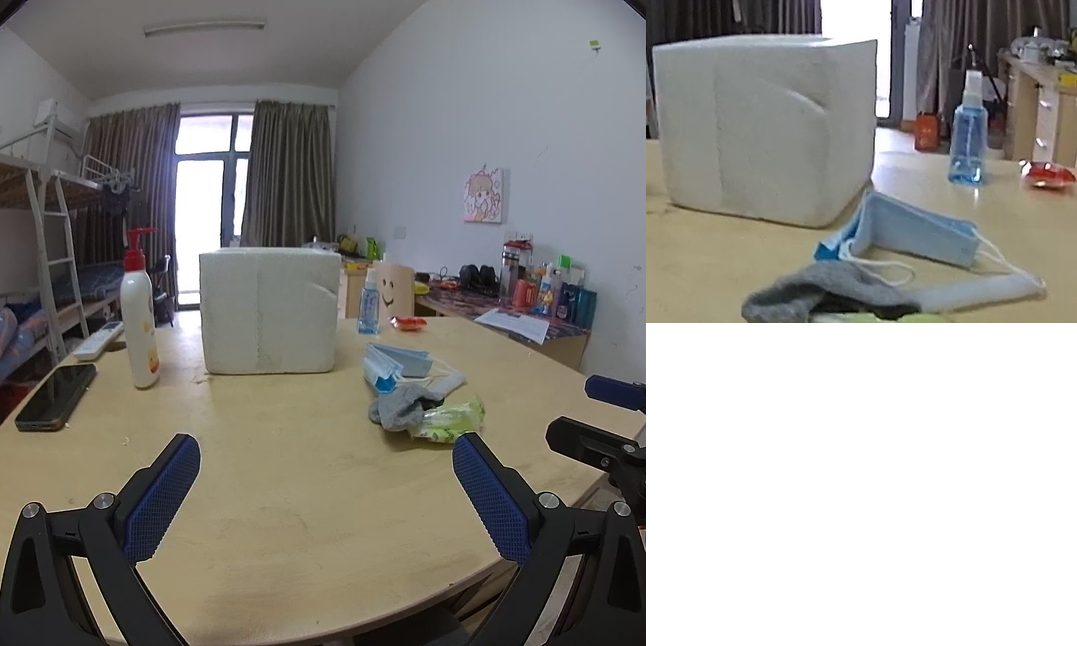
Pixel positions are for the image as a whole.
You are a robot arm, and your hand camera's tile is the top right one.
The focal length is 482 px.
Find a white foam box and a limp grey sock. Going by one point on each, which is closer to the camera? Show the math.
White foam box: pixel (765, 132), depth ≈ 40.4 cm
Limp grey sock: pixel (816, 296), depth ≈ 25.7 cm
Compare the depths: 25.7 < 40.4
Closer to the camera: limp grey sock
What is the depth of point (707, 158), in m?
0.44
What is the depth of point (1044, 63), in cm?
239.9
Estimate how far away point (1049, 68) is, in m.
2.09
